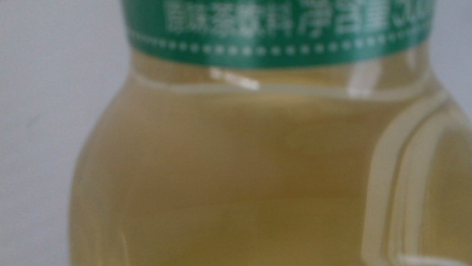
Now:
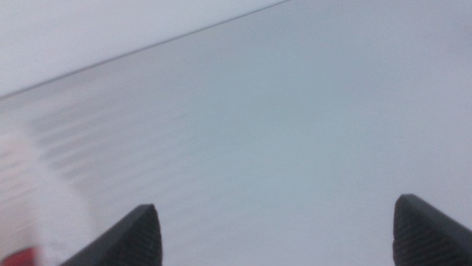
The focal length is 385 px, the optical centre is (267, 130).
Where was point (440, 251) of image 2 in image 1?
on the gripper
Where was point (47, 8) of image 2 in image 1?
out of view
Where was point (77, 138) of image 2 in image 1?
out of view
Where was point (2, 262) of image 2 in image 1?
out of view
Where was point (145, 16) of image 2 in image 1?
out of view
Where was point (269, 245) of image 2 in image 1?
out of view
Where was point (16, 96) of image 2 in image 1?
out of view
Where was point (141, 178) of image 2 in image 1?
out of view
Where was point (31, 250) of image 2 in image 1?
out of view
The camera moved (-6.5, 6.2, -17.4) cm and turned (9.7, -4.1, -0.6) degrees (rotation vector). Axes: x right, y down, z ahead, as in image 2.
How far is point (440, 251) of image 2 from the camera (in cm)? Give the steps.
In image 1: it moves with the camera, so can't triangulate
Depth by eye ≈ 9.3 cm
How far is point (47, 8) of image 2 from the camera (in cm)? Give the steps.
In image 1: out of view, so can't triangulate
Depth by eye ≈ 40.9 cm
